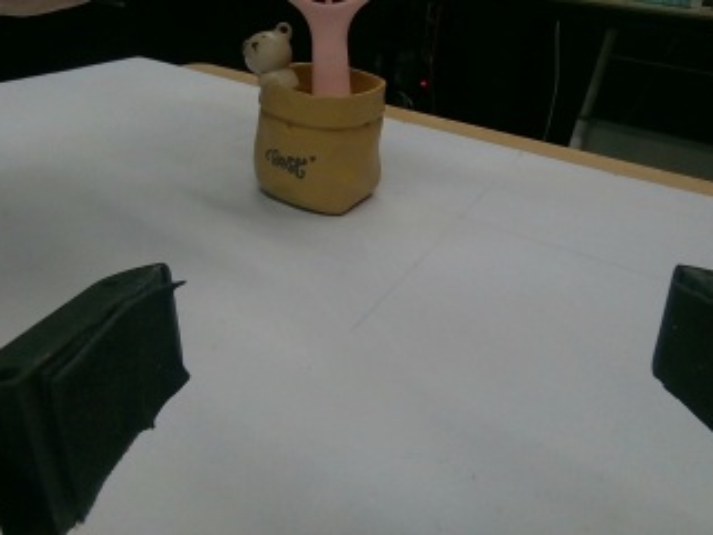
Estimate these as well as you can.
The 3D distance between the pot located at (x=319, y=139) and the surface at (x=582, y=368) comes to nineteen centimetres.
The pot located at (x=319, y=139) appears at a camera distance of twenty-eight centimetres.
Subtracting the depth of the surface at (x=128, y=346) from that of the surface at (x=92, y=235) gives twenty-one centimetres.
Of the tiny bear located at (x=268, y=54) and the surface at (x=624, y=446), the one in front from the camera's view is the surface at (x=624, y=446).
